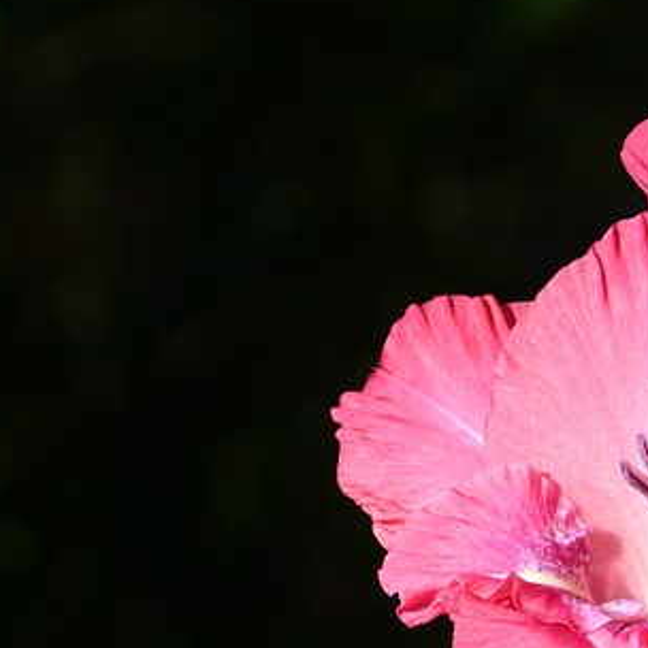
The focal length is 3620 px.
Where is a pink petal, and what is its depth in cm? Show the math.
Pixel: (420, 410)
Edge pixels: (369, 516), (478, 301)
Span in pixels = √((478 - 369)² + (516 - 301)²) = 241 px
Actual span ≈ 3.7 cm
Depth = focal length × actual span / span in pixels = 3620 × 3.7 / 241 = 55.6 cm
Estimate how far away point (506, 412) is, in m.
0.538
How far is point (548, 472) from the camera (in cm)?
53.9
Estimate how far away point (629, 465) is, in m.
0.537
